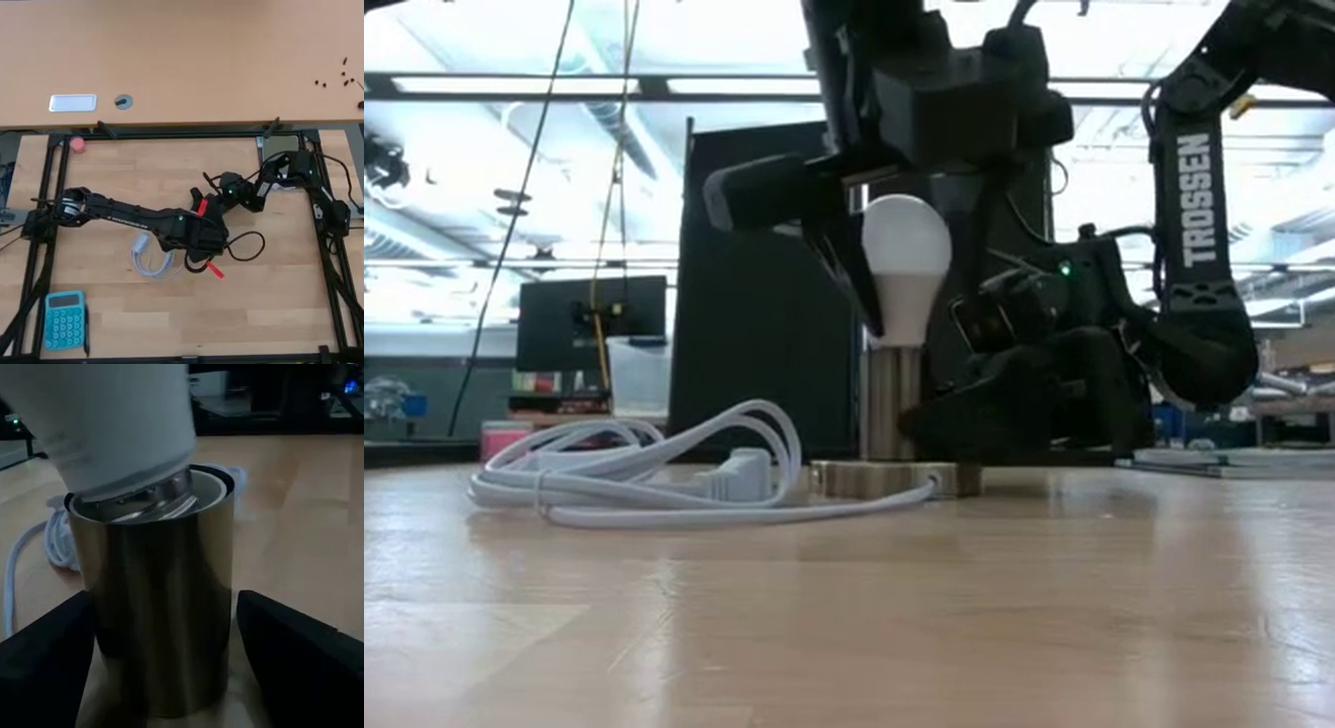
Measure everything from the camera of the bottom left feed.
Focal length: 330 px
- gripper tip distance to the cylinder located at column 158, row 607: 2.6 centimeters.
